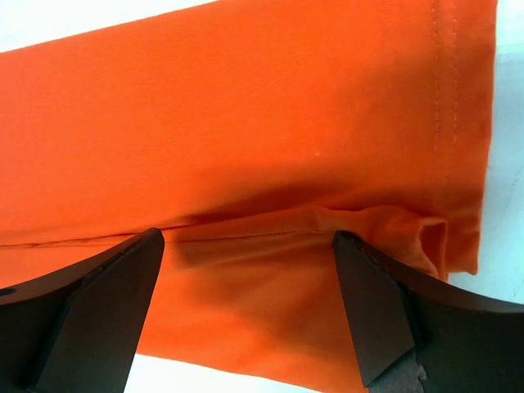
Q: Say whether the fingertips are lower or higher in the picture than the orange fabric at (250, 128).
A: lower
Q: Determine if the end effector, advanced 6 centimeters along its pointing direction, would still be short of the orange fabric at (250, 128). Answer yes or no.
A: no
